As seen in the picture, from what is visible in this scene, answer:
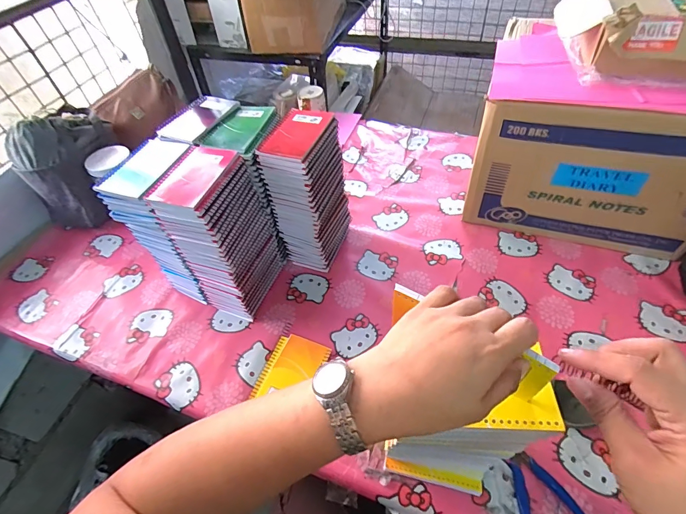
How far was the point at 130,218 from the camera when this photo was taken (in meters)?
0.59

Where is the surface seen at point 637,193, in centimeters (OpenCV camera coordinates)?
(50.5, -10.9, 63.1)

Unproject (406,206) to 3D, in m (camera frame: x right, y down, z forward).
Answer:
(0.151, -0.120, 0.875)

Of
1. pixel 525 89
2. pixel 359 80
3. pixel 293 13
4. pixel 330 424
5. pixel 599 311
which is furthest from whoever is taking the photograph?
pixel 359 80

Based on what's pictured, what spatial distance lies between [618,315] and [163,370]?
0.81 m

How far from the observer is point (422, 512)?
490mm

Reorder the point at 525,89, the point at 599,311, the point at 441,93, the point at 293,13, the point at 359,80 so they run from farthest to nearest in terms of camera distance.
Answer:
the point at 441,93 > the point at 359,80 > the point at 293,13 > the point at 599,311 > the point at 525,89

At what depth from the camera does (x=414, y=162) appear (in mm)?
979

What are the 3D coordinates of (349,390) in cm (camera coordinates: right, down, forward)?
(0.4, 8.7, 23.8)

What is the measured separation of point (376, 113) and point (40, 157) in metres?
1.23

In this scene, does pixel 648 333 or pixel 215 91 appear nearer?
pixel 648 333

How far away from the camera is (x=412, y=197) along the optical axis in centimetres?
89.2

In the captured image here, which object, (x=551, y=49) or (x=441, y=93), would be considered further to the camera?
(x=441, y=93)

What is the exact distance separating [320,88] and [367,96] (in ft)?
1.41

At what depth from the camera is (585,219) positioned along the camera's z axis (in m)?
0.71

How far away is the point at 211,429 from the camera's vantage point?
10.86 inches

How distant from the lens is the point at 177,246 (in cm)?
58.0

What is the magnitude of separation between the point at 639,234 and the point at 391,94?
4.199 feet

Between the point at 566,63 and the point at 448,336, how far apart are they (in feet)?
1.93

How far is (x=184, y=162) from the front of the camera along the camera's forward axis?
0.57 metres

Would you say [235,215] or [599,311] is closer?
[235,215]

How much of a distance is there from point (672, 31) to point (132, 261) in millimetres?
1018

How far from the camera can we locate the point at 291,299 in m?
0.73
